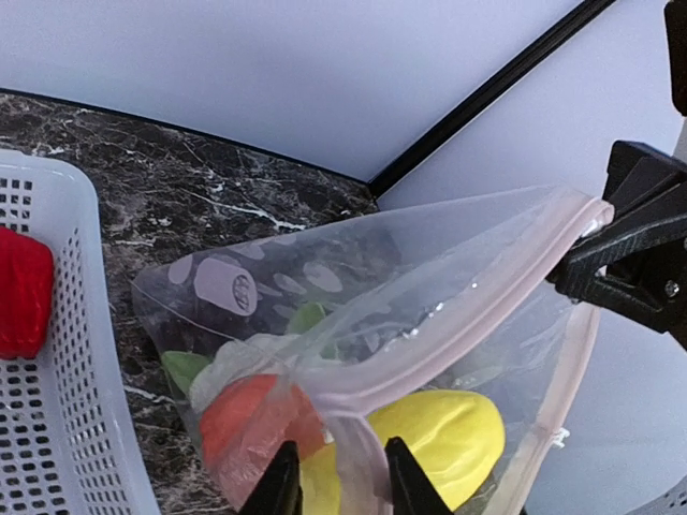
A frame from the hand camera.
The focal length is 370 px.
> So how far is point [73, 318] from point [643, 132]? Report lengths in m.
0.800 meters.
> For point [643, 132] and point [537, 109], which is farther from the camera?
Point [537, 109].
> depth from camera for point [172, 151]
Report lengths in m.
0.446 meters.
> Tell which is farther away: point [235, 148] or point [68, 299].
Point [235, 148].
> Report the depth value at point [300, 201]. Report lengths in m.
0.579 meters.
